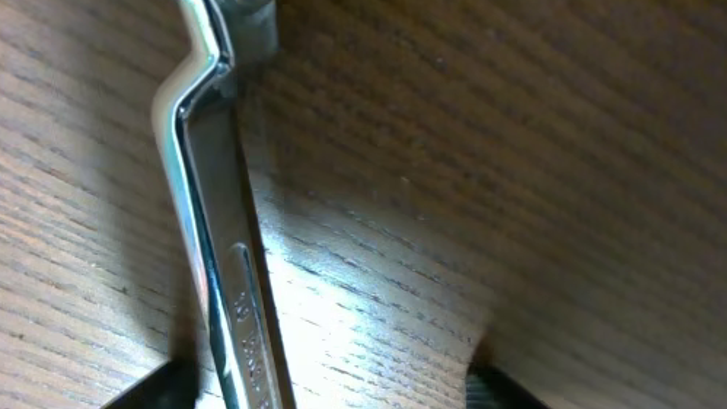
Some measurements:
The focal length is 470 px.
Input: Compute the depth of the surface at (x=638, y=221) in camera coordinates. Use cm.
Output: 8.2 cm
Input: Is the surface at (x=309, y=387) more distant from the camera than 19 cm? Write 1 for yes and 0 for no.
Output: 0
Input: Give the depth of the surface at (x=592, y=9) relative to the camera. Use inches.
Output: 2.6 in
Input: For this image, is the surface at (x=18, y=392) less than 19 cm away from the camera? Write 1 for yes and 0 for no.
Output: 1
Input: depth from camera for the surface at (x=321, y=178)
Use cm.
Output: 7.5 cm
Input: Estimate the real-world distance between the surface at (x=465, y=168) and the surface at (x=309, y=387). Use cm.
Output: 5.5 cm
